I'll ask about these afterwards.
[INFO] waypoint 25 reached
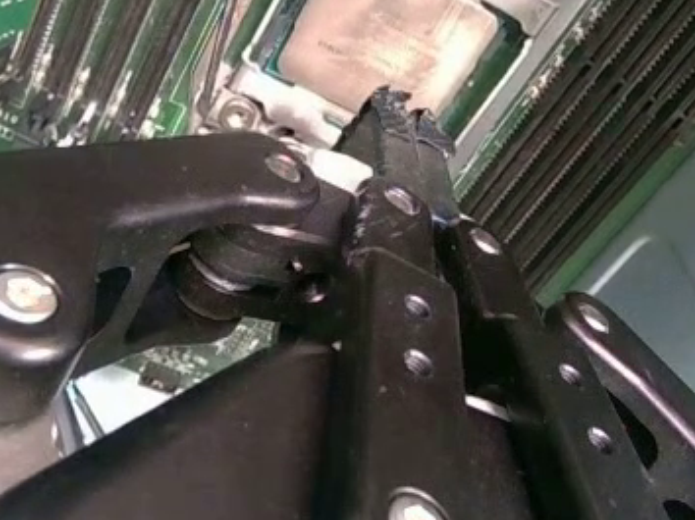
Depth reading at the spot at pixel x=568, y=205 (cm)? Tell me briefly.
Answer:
Somewhere near 22.0 cm.
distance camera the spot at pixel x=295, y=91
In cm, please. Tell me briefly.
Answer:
Estimated at 19.2 cm.
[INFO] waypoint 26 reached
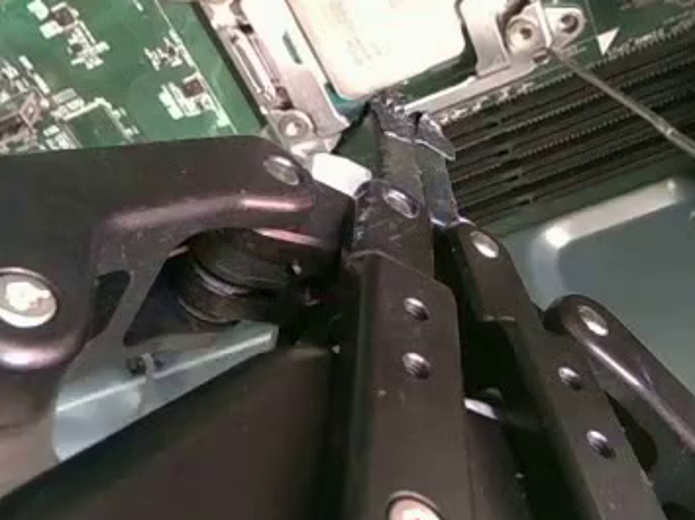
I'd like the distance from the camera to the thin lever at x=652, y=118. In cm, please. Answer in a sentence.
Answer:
The thin lever at x=652, y=118 sits about 22.6 cm away.
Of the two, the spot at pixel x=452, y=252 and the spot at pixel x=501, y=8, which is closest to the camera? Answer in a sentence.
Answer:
That's the spot at pixel x=452, y=252.
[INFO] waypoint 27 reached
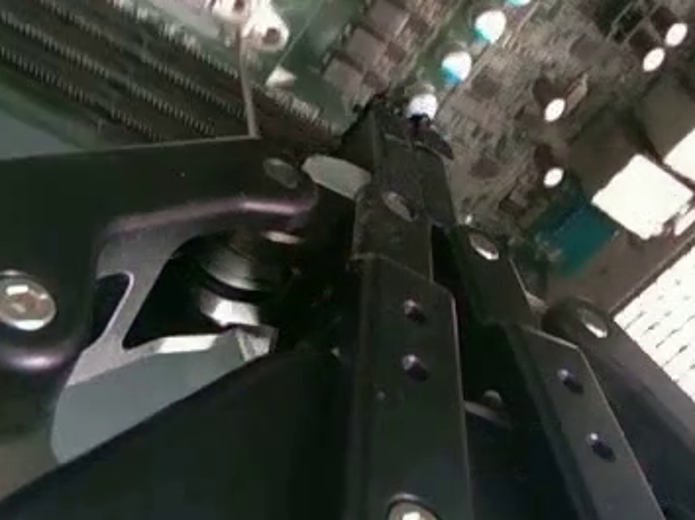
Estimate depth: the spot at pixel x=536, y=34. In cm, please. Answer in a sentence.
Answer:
It's 20.6 cm away.
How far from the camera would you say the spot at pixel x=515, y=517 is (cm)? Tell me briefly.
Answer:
Roughly 8.0 cm from the viewpoint.
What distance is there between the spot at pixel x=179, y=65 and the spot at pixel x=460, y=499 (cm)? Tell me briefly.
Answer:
Looks like 17.0 cm.
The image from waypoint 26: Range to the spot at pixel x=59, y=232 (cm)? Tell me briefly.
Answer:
Depth: 7.9 cm.
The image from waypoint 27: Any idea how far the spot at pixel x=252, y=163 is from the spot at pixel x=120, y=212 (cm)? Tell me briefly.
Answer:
Roughly 2.5 cm.
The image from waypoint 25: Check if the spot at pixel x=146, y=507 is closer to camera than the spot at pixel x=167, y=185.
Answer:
yes
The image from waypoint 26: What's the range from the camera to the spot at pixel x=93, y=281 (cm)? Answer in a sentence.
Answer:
The camera is 7.6 cm from the spot at pixel x=93, y=281.
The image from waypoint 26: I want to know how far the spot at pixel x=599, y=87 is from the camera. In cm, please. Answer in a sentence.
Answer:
It's about 22.2 cm away.
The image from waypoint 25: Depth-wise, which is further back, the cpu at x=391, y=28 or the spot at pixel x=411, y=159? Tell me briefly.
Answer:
Farther: the cpu at x=391, y=28
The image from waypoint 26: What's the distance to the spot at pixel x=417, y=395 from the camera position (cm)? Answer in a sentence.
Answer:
The camera is 7.9 cm from the spot at pixel x=417, y=395.
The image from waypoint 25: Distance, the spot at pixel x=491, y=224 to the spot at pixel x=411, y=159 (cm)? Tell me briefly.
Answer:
Around 8.6 cm, point to point.
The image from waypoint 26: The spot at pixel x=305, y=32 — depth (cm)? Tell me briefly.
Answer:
Close to 20.5 cm.
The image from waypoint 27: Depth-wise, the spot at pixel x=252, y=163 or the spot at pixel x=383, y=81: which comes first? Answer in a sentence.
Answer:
The spot at pixel x=252, y=163 is the nearer one.
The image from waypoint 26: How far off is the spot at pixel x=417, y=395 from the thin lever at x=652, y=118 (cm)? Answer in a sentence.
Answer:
It comes to 17.7 cm.
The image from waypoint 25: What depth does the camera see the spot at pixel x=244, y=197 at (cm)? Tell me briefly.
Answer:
10.2 cm.
